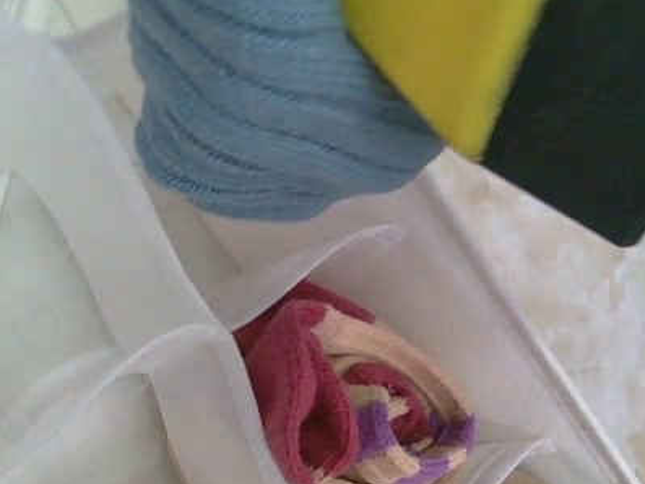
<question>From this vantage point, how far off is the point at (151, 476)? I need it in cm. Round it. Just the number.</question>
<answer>21</answer>
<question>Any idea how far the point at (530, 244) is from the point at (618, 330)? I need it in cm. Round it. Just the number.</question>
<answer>8</answer>
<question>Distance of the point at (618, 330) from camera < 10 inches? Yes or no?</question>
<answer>No</answer>
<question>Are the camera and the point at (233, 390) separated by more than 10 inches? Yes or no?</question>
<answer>No</answer>
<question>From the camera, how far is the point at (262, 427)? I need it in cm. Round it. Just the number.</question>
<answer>14</answer>
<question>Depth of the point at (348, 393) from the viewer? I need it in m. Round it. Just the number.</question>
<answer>0.14</answer>
